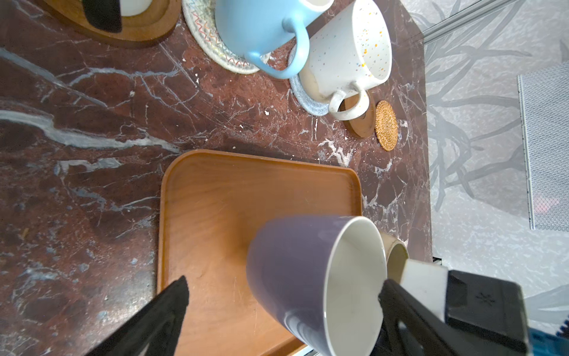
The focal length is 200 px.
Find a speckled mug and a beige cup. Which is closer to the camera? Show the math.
Speckled mug: pixel (348, 63), depth ≈ 22.3 cm
Beige cup: pixel (396, 260), depth ≈ 29.0 cm
Comparison: 22.3 < 29.0
Closer to the camera: speckled mug
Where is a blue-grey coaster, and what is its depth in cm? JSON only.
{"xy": [311, 105], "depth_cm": 30.1}
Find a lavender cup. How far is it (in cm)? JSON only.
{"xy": [317, 267], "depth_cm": 11.7}
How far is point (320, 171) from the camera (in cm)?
30.9
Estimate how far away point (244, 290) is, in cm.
22.1
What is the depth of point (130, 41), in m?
0.163
